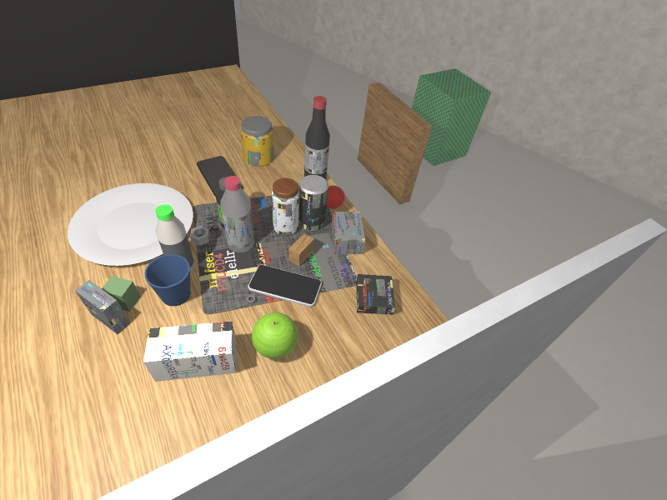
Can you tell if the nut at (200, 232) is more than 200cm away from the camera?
no
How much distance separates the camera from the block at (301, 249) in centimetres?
85.9cm
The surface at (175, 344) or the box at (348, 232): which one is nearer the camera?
the surface at (175, 344)
